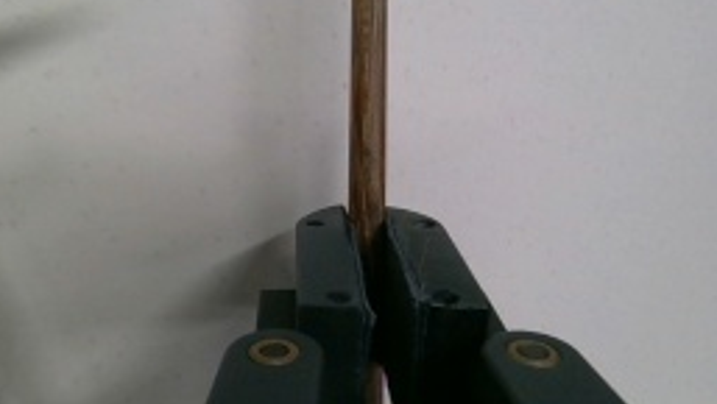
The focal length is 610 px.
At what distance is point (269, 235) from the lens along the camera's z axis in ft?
0.362

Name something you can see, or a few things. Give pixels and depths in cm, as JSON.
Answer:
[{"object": "chopstick", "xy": [369, 84], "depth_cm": 9.6}]

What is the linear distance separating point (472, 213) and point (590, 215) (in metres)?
0.042

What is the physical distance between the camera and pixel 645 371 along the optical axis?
178 millimetres

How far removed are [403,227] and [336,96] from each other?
0.035m

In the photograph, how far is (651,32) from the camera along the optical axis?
7.06 inches

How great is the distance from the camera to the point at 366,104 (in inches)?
3.77

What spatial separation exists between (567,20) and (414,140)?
0.192 ft

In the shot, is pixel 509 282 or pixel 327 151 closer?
pixel 327 151

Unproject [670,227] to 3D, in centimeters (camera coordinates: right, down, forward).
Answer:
(9.1, 0.8, 18.5)

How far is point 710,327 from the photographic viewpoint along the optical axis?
19.8 cm

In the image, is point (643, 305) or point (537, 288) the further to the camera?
point (643, 305)

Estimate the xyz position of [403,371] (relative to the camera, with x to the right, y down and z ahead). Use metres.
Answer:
(0.006, 0.023, 0.082)

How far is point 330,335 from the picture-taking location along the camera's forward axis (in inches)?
3.01

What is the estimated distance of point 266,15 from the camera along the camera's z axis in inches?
4.38

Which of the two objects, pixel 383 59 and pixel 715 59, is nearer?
pixel 383 59

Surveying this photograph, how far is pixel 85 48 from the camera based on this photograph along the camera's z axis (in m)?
0.093

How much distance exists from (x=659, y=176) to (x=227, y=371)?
155 millimetres
